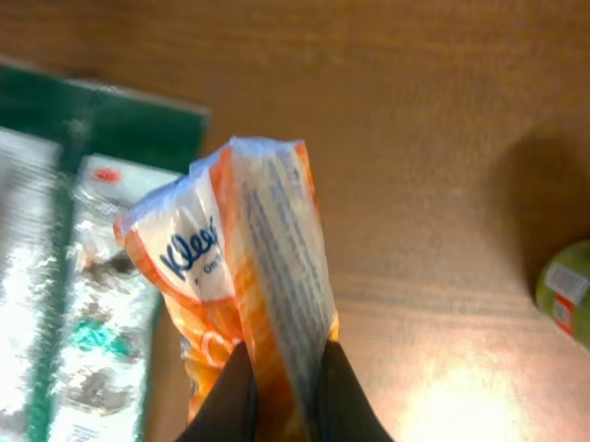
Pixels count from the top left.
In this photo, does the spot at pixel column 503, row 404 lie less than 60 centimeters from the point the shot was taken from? Yes.
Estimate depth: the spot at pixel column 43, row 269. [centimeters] Roughly 25.8 centimeters.
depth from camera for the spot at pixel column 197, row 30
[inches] Roughly 9.4 inches.
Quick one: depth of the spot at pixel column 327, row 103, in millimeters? Roughly 249 millimeters.
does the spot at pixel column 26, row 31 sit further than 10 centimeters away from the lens Yes.
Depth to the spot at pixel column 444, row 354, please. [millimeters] Roughly 285 millimeters.
